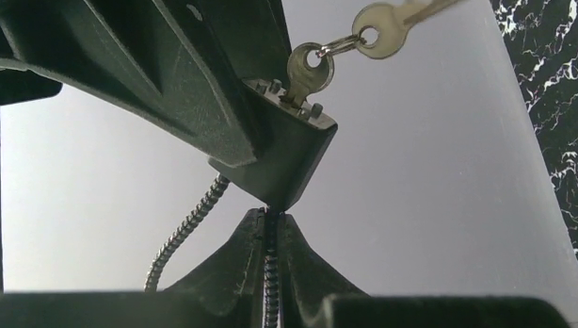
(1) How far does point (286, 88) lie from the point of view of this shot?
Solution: roughly 14.6 centimetres
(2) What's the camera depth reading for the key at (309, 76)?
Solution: roughly 14.0 centimetres
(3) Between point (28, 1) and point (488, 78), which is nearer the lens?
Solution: point (28, 1)
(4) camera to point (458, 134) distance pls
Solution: roughly 70.3 centimetres
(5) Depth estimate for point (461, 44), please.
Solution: roughly 73.8 centimetres
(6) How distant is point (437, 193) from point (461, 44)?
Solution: roughly 27.5 centimetres
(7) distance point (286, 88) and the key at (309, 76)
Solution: roughly 1.0 centimetres
